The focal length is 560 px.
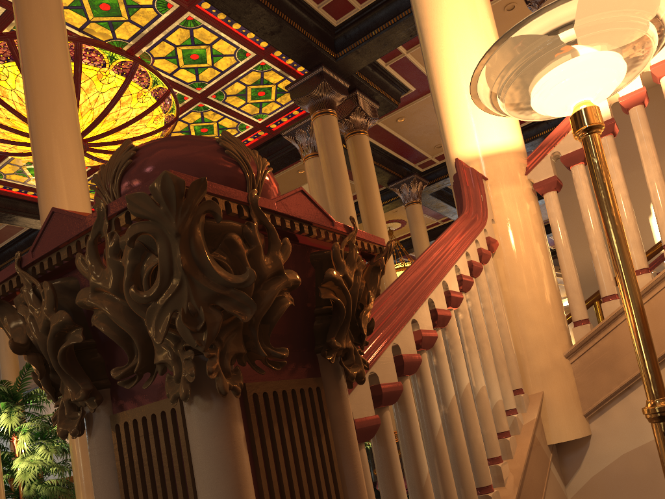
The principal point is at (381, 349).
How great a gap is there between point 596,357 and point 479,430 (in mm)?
784

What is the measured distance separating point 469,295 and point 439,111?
3.36 feet

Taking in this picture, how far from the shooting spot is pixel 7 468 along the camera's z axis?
13.7 feet

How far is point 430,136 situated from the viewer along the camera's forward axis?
10880 millimetres

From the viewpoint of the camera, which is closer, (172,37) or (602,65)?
(602,65)

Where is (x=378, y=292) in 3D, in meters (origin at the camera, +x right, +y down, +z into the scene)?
(0.00, -0.10, 1.01)

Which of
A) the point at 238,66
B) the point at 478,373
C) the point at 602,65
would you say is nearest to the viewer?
the point at 602,65

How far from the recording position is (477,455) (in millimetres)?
1721

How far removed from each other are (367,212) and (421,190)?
4019 millimetres

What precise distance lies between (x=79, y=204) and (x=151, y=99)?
4201 mm

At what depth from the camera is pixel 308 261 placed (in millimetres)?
888

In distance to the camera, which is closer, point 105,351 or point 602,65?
point 105,351

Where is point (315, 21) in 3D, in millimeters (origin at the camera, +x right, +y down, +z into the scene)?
(-832, -4121, 7089)

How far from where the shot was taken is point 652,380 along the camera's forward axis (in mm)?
1472

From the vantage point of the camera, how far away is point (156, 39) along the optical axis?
22.6 ft

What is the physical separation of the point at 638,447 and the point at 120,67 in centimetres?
747

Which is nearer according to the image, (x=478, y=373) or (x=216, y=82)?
(x=478, y=373)

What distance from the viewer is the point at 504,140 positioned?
2.39 metres

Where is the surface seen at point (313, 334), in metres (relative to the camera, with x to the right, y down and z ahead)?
(-0.10, -0.03, 0.92)

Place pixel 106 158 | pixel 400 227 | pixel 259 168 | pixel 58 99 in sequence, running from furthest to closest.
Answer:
pixel 400 227 > pixel 106 158 > pixel 58 99 > pixel 259 168

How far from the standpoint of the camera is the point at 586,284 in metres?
11.6

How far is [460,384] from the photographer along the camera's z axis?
1.75m

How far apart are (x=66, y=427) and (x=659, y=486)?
6.86 feet
